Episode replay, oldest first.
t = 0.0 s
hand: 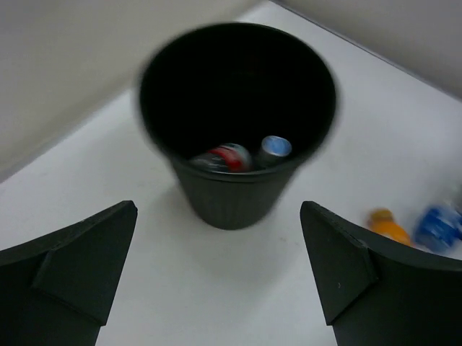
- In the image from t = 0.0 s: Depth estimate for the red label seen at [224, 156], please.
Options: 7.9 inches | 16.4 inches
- 16.4 inches
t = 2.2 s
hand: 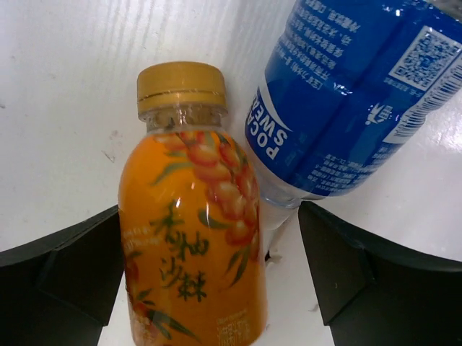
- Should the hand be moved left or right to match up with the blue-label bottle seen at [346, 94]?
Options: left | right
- right
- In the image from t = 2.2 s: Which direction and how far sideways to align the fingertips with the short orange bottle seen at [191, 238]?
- left by 0.3 inches
